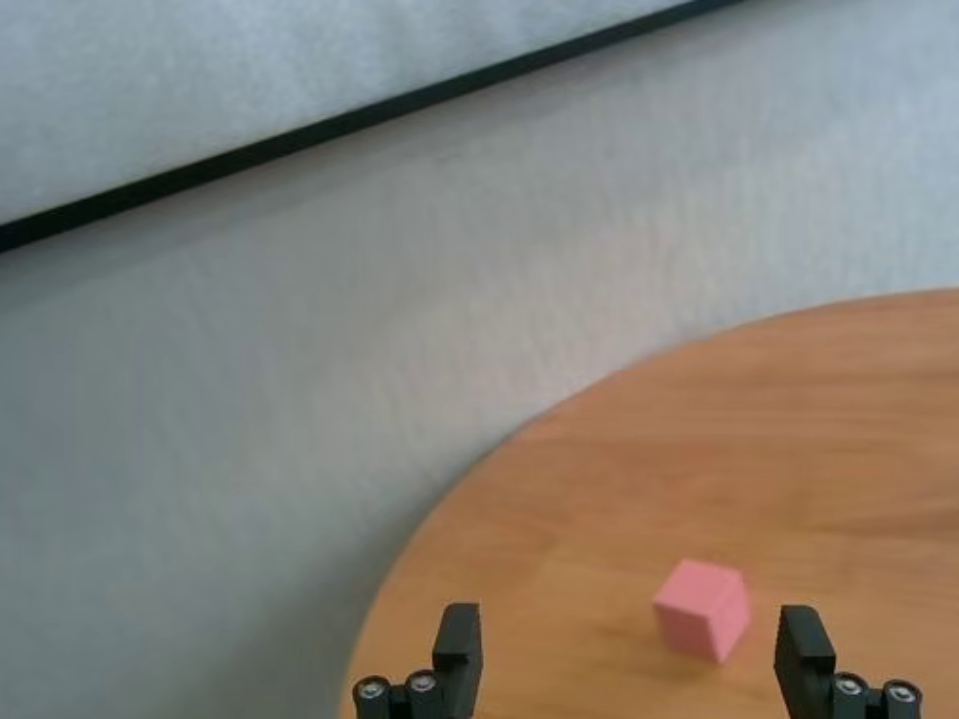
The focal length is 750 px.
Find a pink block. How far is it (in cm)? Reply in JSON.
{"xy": [702, 609], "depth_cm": 32.0}
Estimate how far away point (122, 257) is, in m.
0.419
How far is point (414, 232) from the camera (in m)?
0.504
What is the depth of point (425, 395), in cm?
54.2
